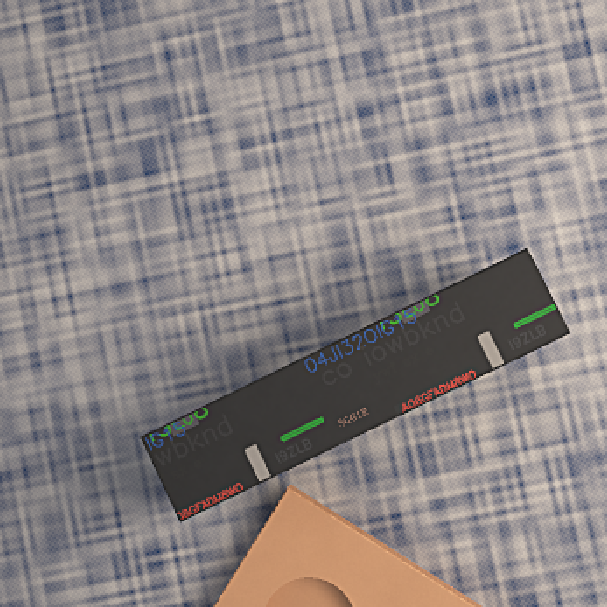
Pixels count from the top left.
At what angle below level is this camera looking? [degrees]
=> approx. 83°
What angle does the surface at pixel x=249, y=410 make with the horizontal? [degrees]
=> approx. 0°
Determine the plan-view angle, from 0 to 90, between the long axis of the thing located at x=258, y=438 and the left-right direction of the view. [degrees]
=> approx. 26°
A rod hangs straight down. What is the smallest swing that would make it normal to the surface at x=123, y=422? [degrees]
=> approx. 0°
